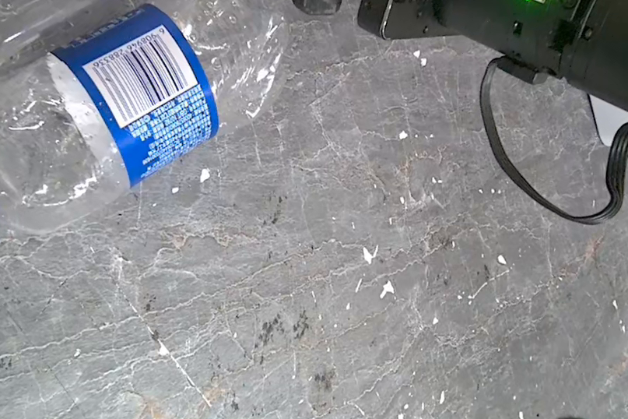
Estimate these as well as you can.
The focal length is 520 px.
[request] If this photo were mirrored left to right, would the blue-capped bottle near (x=72, y=128) end up on the left half?
[reply] no
[request] Does the blue-capped bottle near (x=72, y=128) appear somewhere other than left of the photo's centre?
[reply] no
